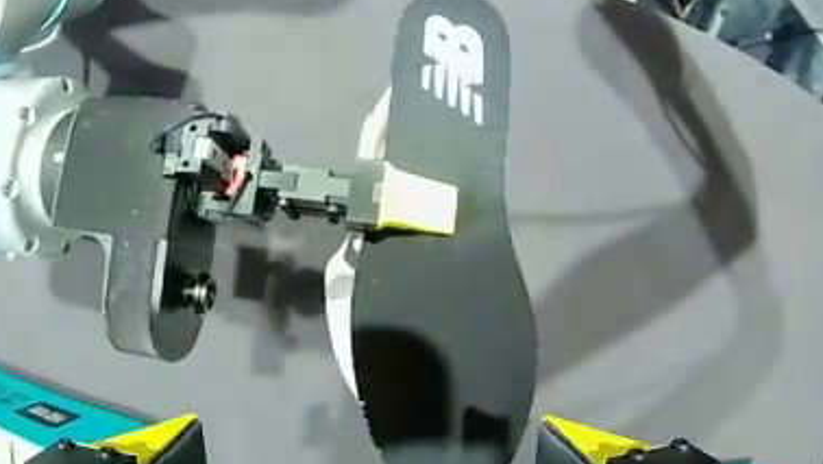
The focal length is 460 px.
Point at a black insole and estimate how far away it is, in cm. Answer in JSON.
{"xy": [443, 314], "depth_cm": 20.7}
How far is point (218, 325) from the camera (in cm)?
43.0
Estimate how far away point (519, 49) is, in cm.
48.0
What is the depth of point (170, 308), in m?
0.18
